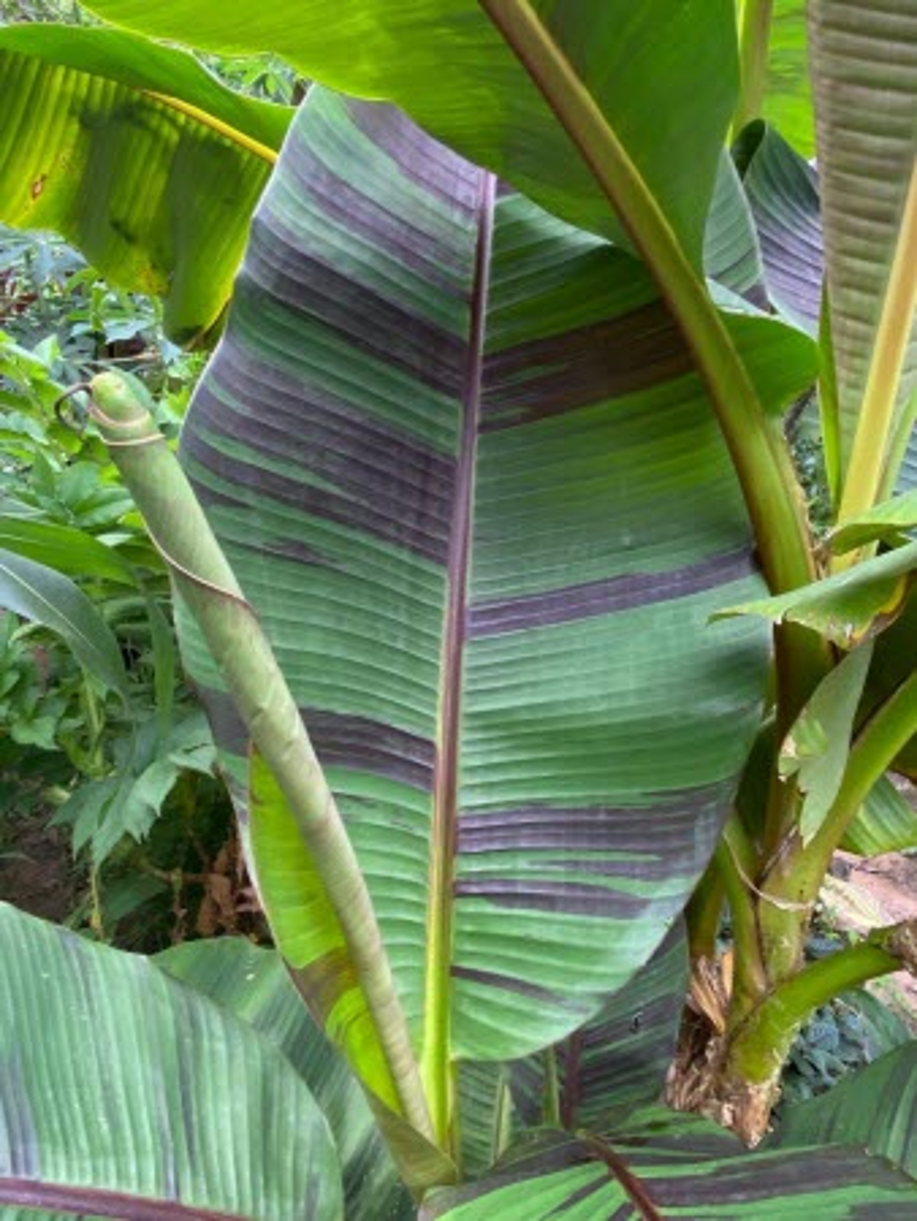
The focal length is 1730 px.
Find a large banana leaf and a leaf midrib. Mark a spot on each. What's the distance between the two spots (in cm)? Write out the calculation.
Large banana leaf: at (484, 571), depth ≈ 166.4 cm
Leaf midrib: at (454, 701), depth ≈ 163.5 cm
Gap across the image ≈ 12.7 cm
Depth gap = 166.4 − 163.5 = 2.9 cm
Distance = √(gap across the image² + depth gap²) = √(12.7² + 2.9²) = 13.0 cm
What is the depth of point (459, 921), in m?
1.58
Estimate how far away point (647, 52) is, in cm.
140.7
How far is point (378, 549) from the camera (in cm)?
166.2
